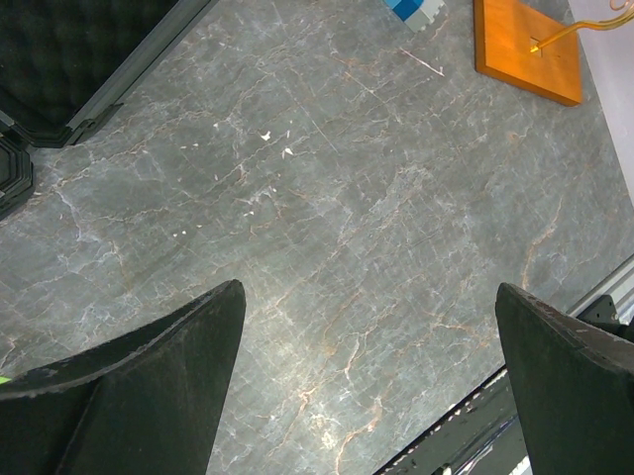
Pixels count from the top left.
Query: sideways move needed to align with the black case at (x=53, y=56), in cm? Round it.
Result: Left 20 centimeters.
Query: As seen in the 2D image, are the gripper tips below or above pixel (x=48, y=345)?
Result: Above.
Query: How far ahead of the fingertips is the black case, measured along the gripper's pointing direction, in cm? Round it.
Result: 18 centimeters.
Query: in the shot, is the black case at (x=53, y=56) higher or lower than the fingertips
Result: Higher.
